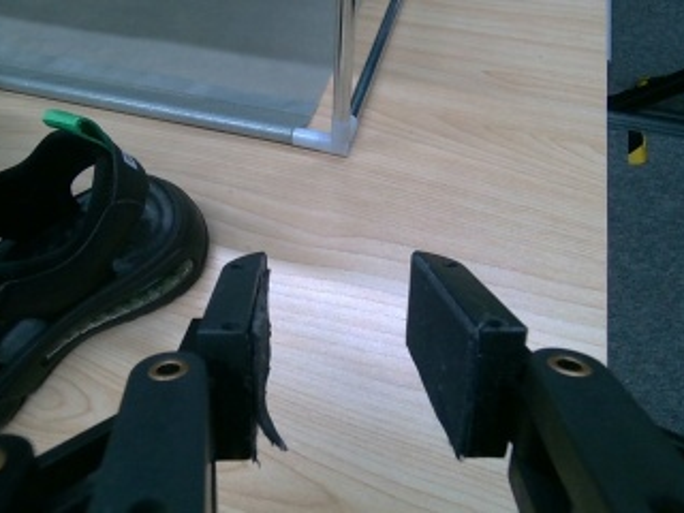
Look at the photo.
From the viewpoint of this photo, the spot at pixel [629, 148] is 121.0 cm away.
Measured from the camera, the farther of the spot at pixel [460, 161] and the spot at pixel [556, 287] is the spot at pixel [460, 161].
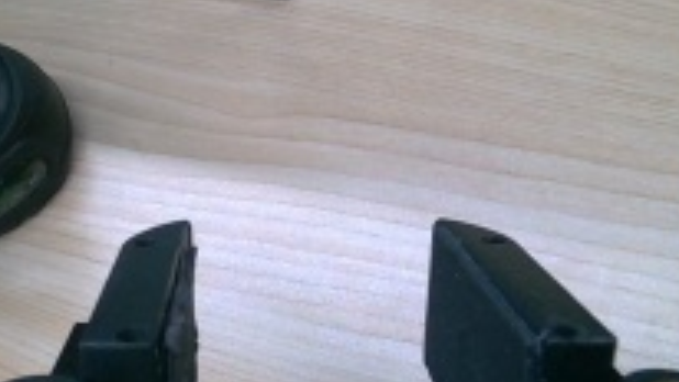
From the viewpoint of this photo, the spot at pixel [505, 87] is 25.9 cm away.
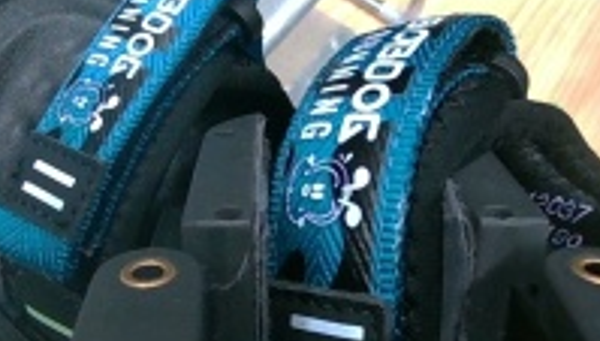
From the viewpoint of this photo, the spot at pixel [101, 110] is 10.9 cm away.
